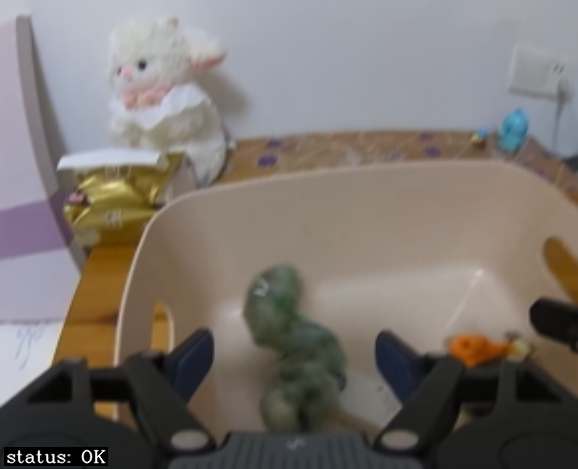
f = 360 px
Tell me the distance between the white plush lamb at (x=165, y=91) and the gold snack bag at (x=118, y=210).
Approximately 15.3 centimeters.
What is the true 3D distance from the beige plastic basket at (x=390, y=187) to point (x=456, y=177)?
Approximately 5.7 centimeters.
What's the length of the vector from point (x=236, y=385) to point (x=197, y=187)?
Approximately 26.5 centimeters.
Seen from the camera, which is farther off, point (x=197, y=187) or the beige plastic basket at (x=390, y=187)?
Point (x=197, y=187).
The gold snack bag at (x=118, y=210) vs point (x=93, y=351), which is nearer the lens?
Point (x=93, y=351).
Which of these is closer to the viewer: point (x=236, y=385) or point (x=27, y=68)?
Point (x=236, y=385).
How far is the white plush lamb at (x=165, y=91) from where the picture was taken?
Approximately 38.7 centimeters.
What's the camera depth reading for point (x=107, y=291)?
Approximately 32.5 centimeters.
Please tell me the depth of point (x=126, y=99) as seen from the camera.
Approximately 38.0 centimeters.
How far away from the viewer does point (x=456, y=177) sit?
Approximately 25.6 centimeters.
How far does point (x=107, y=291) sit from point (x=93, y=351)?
Approximately 7.2 centimeters.
